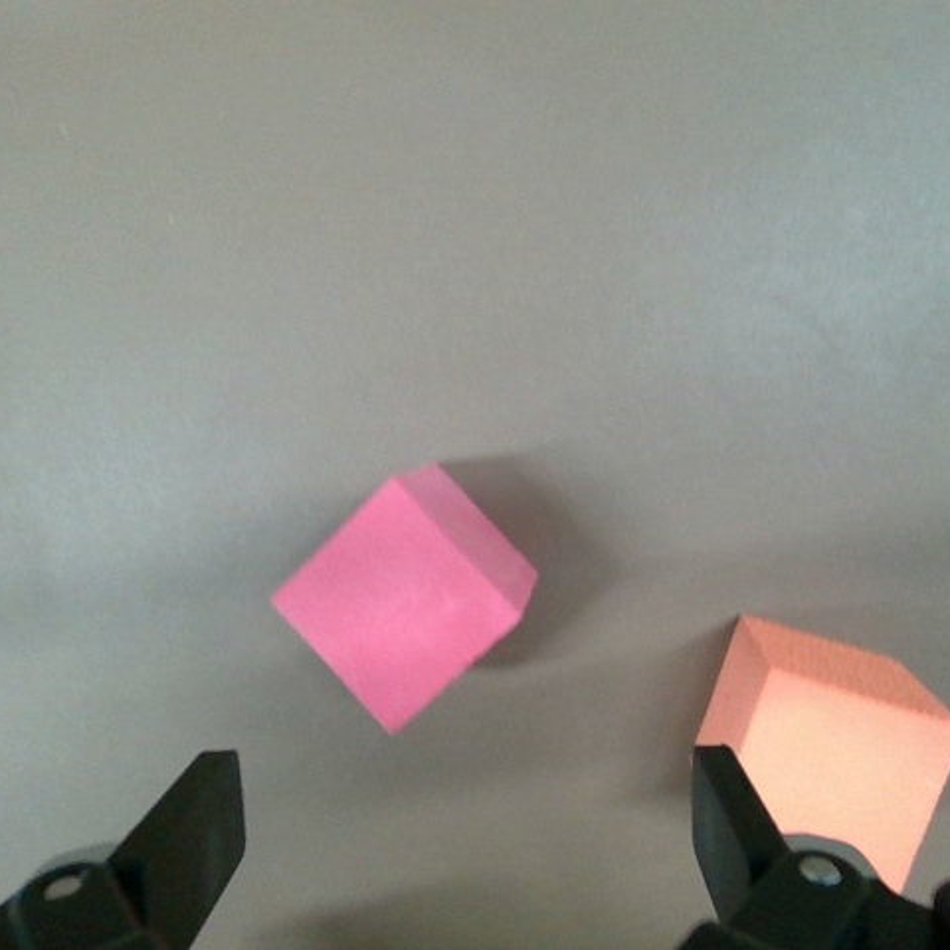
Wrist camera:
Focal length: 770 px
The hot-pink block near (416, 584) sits 0.08 metres from the gripper's fingertips.
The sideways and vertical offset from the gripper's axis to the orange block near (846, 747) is 0.11 metres right and 0.03 metres down.
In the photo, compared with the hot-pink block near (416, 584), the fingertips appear lower.
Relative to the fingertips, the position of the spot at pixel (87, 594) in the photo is higher.
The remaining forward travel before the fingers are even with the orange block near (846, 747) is 0.06 metres.
